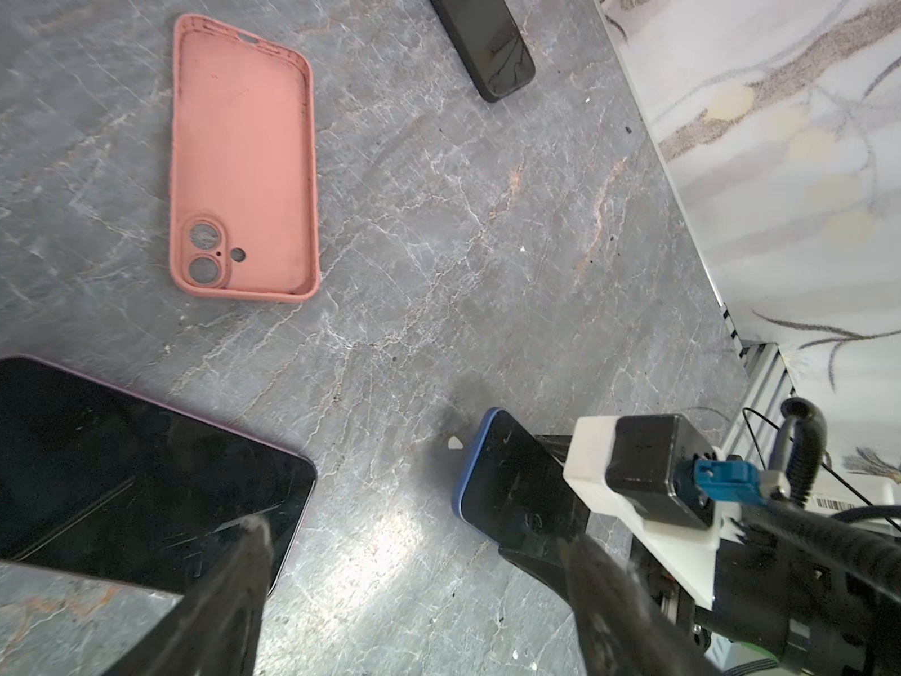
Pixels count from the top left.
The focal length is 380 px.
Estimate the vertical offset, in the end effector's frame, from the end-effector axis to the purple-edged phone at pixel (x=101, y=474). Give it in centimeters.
3.8 cm down.
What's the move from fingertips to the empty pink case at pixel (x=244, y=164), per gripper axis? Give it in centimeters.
9.8 cm to the left; 7.2 cm up; 17.5 cm forward.
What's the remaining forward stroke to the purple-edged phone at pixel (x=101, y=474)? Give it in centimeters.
6.3 cm.
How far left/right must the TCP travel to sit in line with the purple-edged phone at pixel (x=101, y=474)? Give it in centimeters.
13.9 cm to the left.
